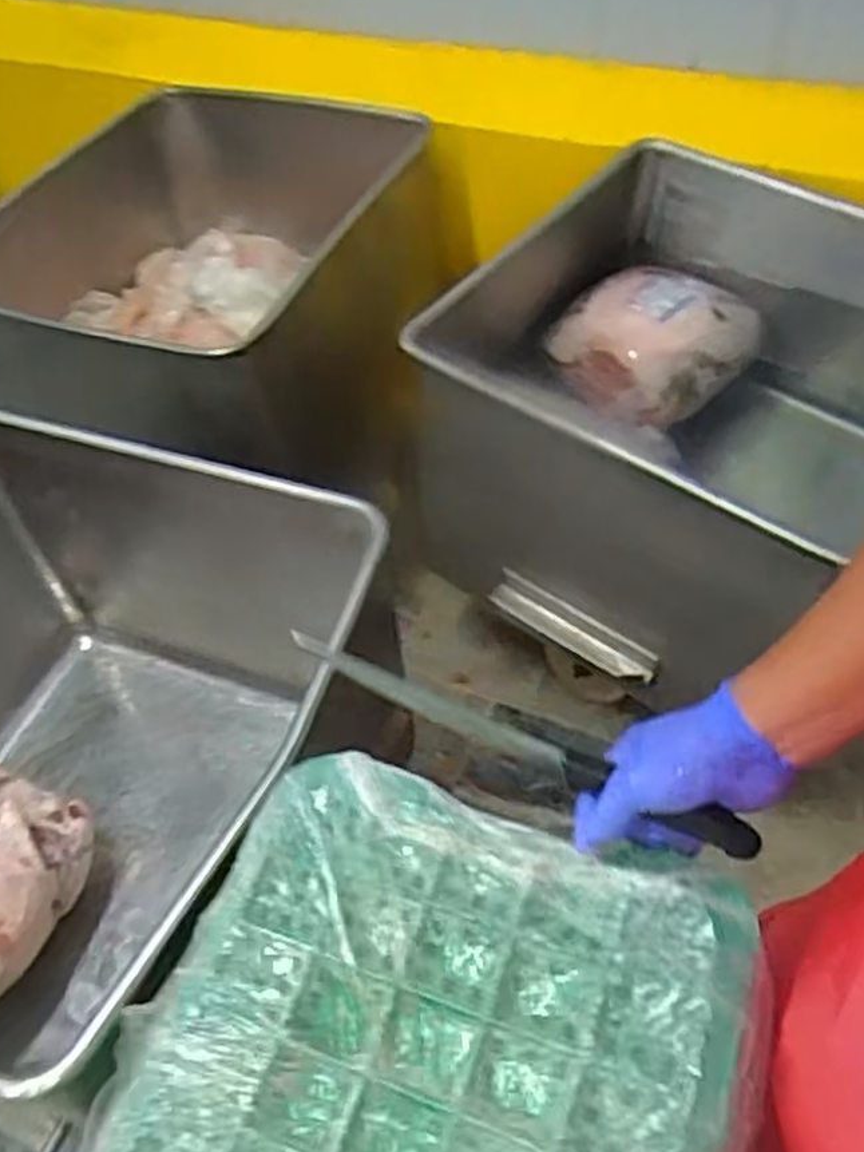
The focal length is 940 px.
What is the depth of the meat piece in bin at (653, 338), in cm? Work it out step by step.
Edge pixels: (587, 406), (711, 282)
Real size across the line of sight: about 27.7 cm
Size in pixels = sqrt((711 - 587)^2 + (406 - 282)^2) = 175 px
Depth = focal length * real size / size in pixels = 940 * 27.7 / 175 = 148.8 cm
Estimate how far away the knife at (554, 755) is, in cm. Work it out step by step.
Edge pixels: (305, 653), (761, 851)
Real size across the line of sight: about 34.5 cm
Size in pixels = sqrt((761 - 305)^2 + (851 - 653)^2) = 497 px
Depth = focal length * real size / size in pixels = 940 * 34.5 / 497 = 65.3 cm
